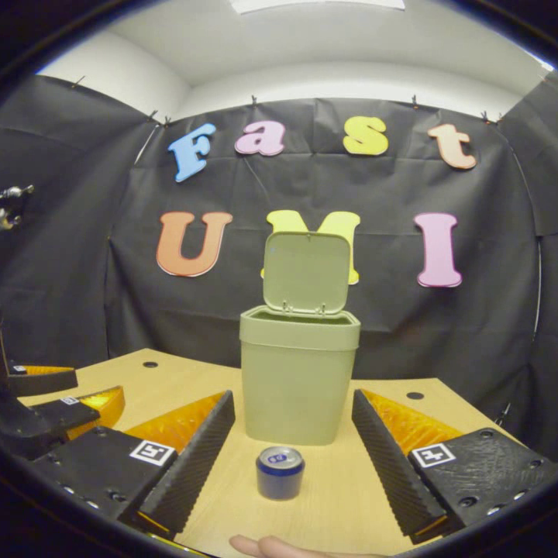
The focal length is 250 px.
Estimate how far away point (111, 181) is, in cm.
80.4
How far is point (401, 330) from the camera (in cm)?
79.5
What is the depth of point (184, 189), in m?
0.94
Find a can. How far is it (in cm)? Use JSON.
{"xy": [280, 459], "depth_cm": 24.4}
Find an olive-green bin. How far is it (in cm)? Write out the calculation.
Location: (300, 332)
Endpoints: (240, 338), (358, 338)
Size in the image = 358 − 240 = 118 px
Physical size ≈ 18.9 cm
Depth = focal length × physical size / size in the image = 250 × 18.9 / 118 = 40.0 cm
